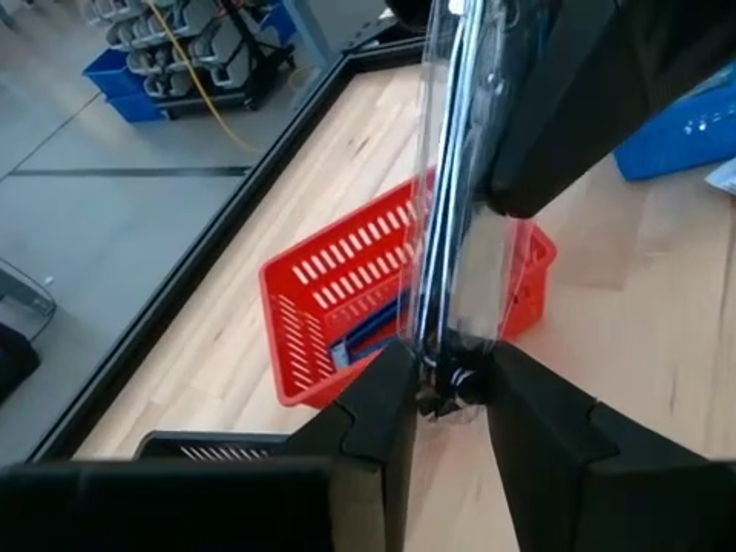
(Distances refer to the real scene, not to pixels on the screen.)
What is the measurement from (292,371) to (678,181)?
25.2 centimetres

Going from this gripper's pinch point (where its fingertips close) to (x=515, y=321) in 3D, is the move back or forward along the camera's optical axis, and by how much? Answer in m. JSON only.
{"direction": "forward", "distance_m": 0.150}

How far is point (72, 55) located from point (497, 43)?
225.91 inches

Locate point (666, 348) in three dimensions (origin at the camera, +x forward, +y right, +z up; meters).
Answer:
(0.229, 0.145, -0.035)

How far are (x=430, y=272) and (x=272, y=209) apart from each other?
0.397 meters

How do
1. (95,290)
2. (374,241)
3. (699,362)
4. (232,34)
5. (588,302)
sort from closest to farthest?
1. (699,362)
2. (588,302)
3. (374,241)
4. (95,290)
5. (232,34)

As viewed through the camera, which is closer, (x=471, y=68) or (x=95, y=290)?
(x=471, y=68)

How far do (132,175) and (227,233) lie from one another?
2841mm

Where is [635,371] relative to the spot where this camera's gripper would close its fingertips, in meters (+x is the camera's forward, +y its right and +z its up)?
(0.121, 0.111, -0.026)

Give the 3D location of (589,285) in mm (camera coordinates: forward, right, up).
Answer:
(270, 125, -6)

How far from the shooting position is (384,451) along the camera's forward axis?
2.46 inches

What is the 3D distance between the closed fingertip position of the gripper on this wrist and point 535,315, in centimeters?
17.0

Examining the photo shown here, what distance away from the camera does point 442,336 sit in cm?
9.6

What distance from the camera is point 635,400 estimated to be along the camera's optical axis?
222 mm

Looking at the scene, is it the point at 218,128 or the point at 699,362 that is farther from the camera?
the point at 218,128

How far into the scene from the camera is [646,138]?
0.882 ft

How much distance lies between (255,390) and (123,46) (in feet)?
10.599

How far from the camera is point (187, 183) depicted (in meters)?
2.598

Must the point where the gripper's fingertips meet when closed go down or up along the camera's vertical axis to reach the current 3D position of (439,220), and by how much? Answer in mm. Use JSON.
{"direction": "up", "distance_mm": 31}

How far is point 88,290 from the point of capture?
2.356 metres

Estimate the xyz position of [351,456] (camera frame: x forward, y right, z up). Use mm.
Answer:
(60, -2, -22)

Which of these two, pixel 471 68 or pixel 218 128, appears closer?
pixel 471 68

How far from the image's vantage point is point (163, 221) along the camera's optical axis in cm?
246.0

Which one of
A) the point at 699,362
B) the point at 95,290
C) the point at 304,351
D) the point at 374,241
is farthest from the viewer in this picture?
the point at 95,290

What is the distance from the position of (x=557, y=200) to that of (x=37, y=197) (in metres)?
3.864

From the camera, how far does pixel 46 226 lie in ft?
9.918

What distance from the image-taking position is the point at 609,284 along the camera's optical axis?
0.868ft
